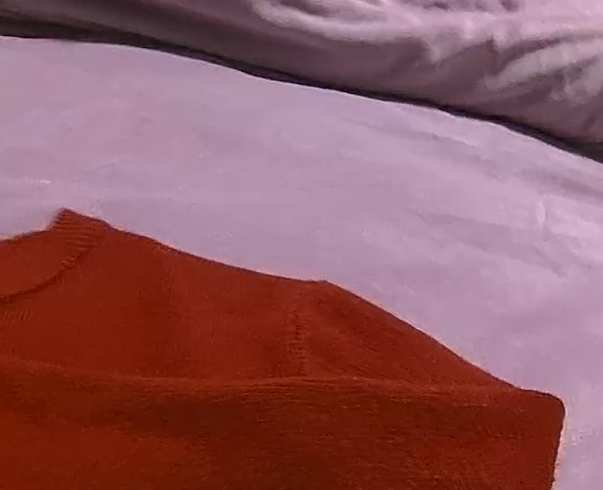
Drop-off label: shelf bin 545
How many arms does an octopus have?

Eight

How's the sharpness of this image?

A bit soft, fine detail smeared

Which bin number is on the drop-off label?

Bin 545

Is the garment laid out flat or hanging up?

It is lying flat on the pale purple fabric surface.

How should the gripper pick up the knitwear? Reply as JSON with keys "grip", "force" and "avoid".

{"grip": "pinch a folded layer of the fabric", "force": "gentle", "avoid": "snagging or stretching the knit"}

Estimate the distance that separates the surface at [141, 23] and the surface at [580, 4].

449 millimeters

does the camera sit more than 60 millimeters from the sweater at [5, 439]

yes

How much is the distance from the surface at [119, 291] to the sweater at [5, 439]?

80 millimeters

